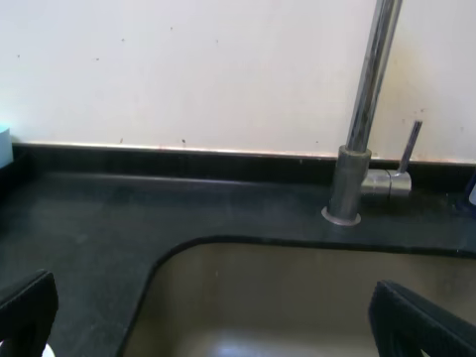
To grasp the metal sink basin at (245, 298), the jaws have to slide right.
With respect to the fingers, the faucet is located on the right.
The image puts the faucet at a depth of 38.1 centimetres.
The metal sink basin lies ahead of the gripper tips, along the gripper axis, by 14.3 centimetres.
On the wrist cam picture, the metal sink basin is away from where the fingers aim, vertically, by 16.8 centimetres down.
